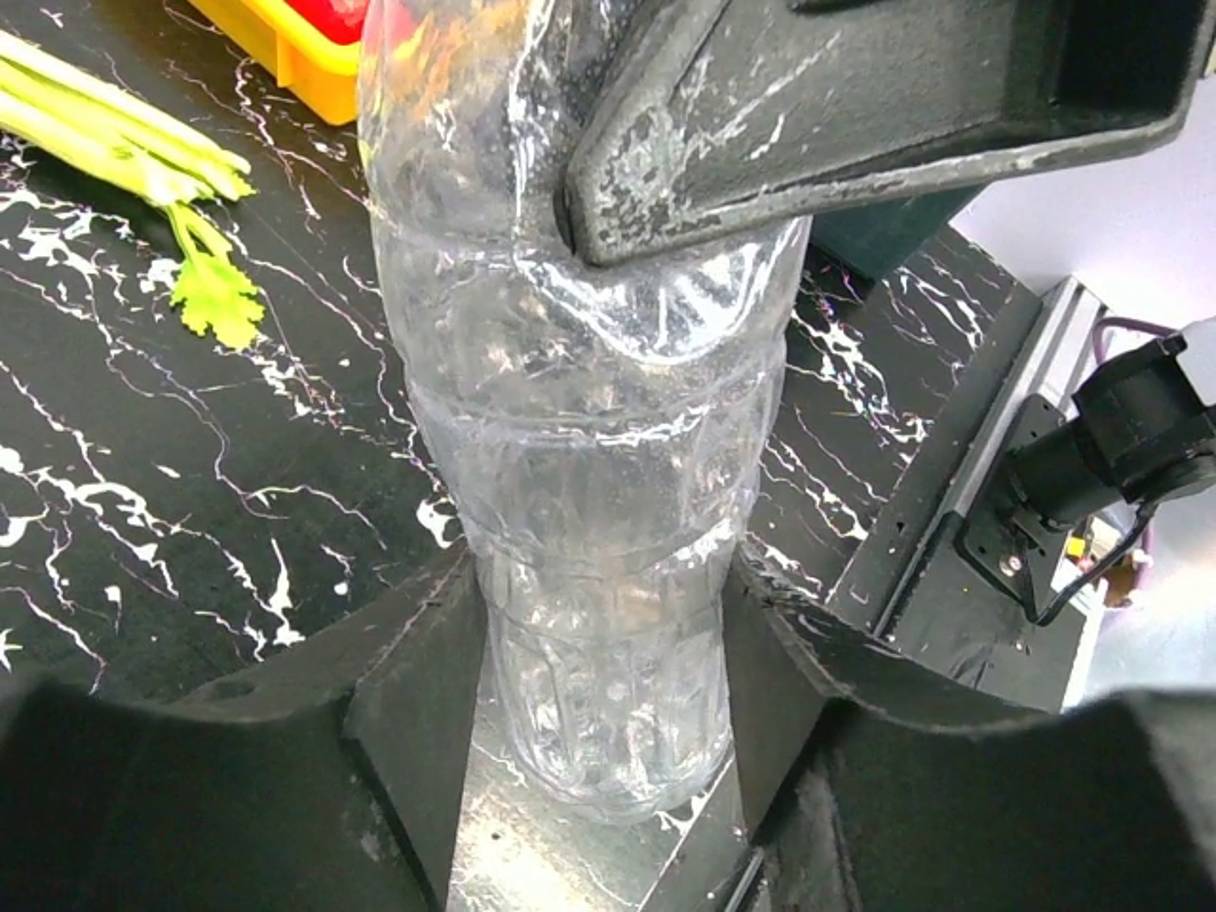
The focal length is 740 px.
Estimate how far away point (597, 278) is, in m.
0.09
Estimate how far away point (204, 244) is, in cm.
39.4
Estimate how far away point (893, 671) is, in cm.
8.2
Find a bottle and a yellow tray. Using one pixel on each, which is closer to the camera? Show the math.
Bottle: at (593, 407), depth ≈ 9.8 cm
Yellow tray: at (318, 67), depth ≈ 43.1 cm
Compare the depths: 9.8 < 43.1
Answer: bottle
